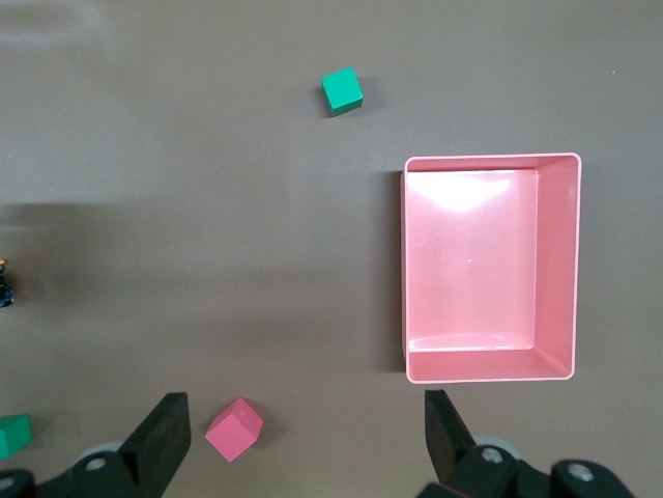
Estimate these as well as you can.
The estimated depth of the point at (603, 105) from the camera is 62.8 cm.
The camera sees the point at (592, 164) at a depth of 63.8 cm.
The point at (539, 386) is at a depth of 67.9 cm.
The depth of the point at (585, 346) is 67.0 cm.
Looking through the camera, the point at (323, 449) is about 69.7 cm away.
